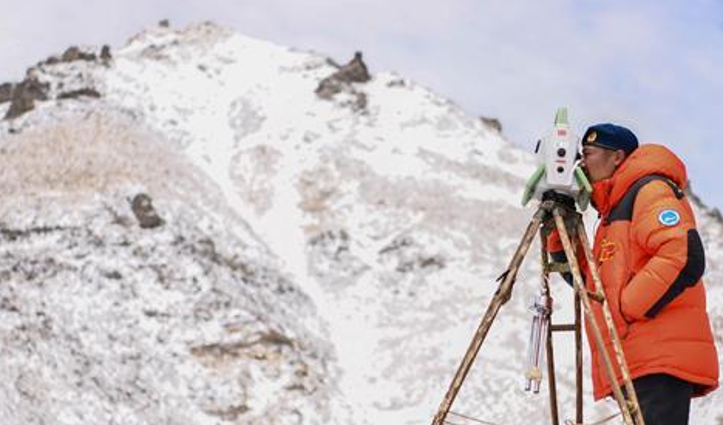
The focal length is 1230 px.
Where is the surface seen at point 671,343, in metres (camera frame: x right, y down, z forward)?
(2.32, 0.99, 9.15)

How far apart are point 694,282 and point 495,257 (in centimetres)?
3382

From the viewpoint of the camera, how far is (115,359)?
32.3 meters

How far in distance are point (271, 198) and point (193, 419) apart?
18.4 m

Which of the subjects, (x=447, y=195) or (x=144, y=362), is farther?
(x=447, y=195)

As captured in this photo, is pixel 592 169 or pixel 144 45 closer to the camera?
pixel 592 169

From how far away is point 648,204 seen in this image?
9.16 m

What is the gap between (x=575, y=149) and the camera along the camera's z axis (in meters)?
9.39

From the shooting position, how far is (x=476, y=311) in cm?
3893

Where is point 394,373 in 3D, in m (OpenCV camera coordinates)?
(0.96, 4.64, 35.35)

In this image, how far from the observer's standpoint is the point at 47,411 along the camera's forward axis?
95.0 feet

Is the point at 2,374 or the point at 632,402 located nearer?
the point at 632,402

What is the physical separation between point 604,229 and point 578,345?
1000 mm

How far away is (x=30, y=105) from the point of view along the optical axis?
5215 centimetres

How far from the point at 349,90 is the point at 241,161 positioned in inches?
416

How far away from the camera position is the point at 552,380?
9900mm

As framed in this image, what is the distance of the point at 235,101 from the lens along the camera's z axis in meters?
59.4

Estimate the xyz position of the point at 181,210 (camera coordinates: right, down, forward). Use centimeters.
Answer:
(-606, -5, 4163)

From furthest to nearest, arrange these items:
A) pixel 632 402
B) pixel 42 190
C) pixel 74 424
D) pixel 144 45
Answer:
pixel 144 45
pixel 42 190
pixel 74 424
pixel 632 402

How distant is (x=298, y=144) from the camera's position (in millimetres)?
53340

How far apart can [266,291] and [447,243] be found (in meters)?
7.71

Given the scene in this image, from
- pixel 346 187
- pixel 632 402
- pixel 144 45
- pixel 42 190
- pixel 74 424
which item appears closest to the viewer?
pixel 632 402

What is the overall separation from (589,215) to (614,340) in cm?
3078
